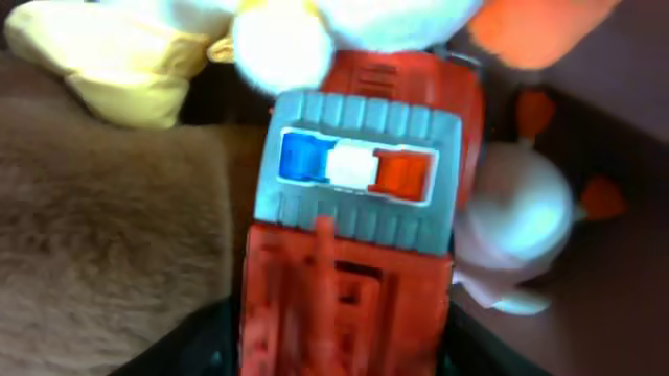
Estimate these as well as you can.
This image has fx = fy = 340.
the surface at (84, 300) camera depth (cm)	7.4
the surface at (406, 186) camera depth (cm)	6.9
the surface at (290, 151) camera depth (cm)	7.1
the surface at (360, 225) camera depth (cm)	7.0
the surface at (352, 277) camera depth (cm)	7.0
